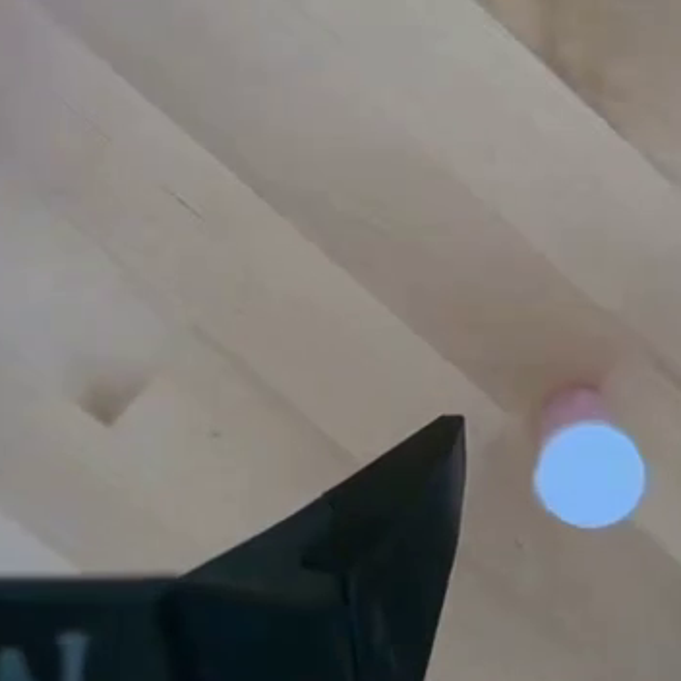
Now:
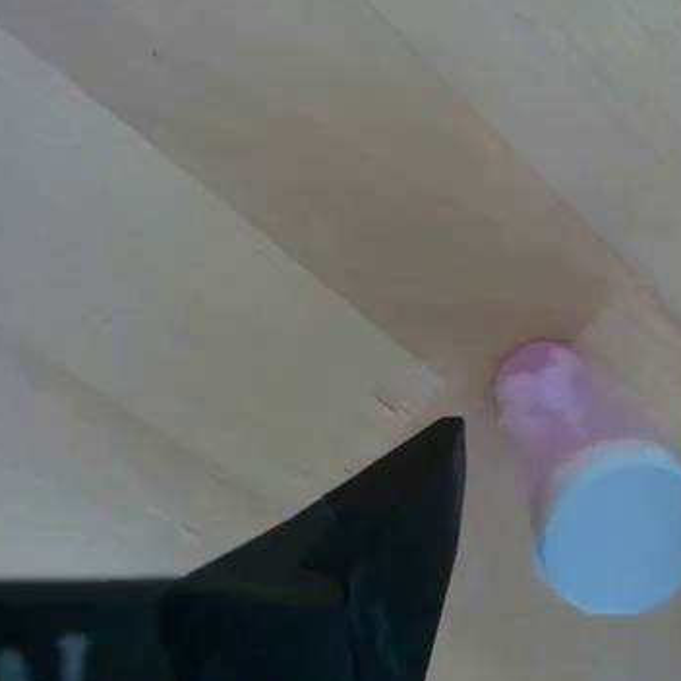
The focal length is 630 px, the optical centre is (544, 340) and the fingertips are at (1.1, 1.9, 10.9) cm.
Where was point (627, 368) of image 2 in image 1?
[637, 408]
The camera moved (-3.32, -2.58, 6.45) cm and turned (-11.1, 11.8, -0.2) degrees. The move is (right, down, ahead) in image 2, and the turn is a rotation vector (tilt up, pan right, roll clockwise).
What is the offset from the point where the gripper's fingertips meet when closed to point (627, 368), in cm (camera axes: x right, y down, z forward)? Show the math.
In image 1: (637, 408)
Lens distortion: small
With the camera's turn undone = (637, 408) rotated by (11.1, -11.8, 0.2) degrees = (506, 285)
Parallax in x = 506 - 627 = -121 px
Pixels from centre = 506 - 544 = -38 px
Depth = (focal length * move right - pixels from centre * move ahead) / parallax = (630 * (-3.32) - (-38) * 6.45) / (-121) = (-2091.6 - (-245.1)) / (-121) = -1846.5 / (-121) = 15.3 cm
Right of the camera = (x - centre x) * depth / focal length = (627 - 544) * 15.3 / 630 = 2.0 cm
Down from the camera = (y - centre y) * depth / focal length = (368 - 340) * 15.3 / 630 = 0.7 cm
Offset = (right, down, depth) - fingertips = (2.0, 0.7, 15.3) - (1.1, 1.9, 10.9) = (0.9, -1.2, 4.4) cm
Is that point where the fingertips would close? no
